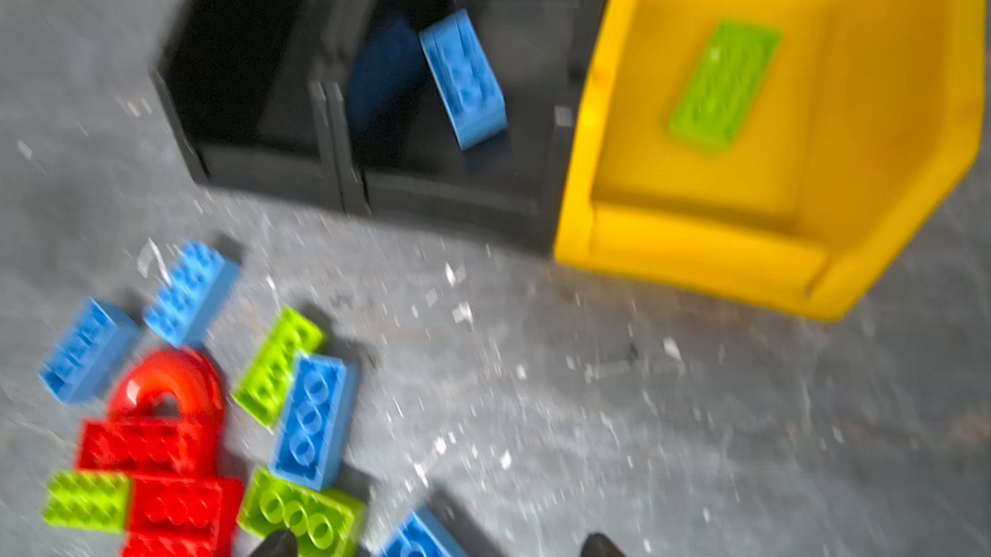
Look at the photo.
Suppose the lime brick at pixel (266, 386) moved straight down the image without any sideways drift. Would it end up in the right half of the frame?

no

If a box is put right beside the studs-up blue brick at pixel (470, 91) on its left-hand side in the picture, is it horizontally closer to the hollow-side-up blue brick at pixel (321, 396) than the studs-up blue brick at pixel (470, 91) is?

yes

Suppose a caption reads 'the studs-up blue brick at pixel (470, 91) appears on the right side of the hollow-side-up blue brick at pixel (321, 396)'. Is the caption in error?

no

